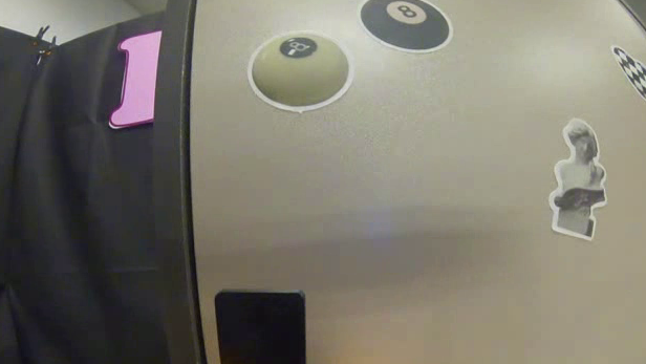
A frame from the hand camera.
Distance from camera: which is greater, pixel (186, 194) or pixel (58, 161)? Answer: Pixel (58, 161)
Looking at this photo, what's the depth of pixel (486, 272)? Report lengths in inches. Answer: Around 5.0 inches
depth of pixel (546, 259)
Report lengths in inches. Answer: Around 5.0 inches
